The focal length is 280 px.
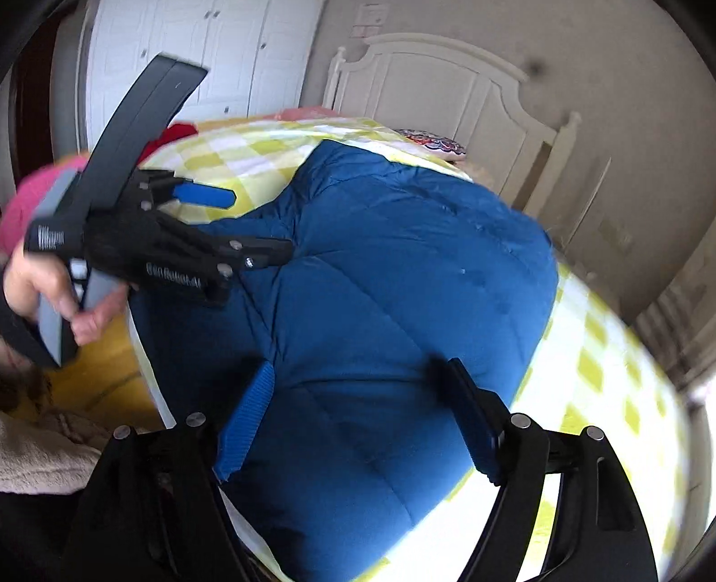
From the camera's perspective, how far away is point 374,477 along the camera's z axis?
8.7 cm

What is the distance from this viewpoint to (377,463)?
9.1cm

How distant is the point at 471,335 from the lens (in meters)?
0.143

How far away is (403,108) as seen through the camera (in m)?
1.217

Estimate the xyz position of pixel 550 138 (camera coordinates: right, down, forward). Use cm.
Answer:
(76.2, -61.1, 78.6)

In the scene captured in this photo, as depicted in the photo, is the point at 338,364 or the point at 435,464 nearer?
the point at 435,464

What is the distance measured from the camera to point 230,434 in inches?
2.75

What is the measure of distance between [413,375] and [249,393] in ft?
0.238

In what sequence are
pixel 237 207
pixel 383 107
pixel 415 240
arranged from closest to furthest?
pixel 415 240 < pixel 237 207 < pixel 383 107

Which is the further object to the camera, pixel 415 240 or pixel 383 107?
pixel 383 107

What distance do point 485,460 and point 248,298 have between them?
5.23 inches

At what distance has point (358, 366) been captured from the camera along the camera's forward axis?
0.123 meters

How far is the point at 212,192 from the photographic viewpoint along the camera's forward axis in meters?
0.208

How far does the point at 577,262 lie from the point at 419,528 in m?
1.165

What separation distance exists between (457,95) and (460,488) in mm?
1391

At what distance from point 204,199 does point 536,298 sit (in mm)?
278

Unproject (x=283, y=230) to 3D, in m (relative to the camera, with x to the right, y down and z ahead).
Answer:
(-0.055, -0.045, 0.199)

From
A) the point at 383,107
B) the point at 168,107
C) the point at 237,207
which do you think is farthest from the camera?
the point at 383,107

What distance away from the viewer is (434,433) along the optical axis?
10.5 centimetres

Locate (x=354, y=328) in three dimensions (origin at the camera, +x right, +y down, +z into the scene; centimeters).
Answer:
(-0.2, 1.8, 13.7)

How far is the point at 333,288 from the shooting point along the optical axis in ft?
0.502

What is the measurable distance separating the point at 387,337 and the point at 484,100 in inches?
50.33

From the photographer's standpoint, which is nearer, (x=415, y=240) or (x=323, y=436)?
(x=323, y=436)
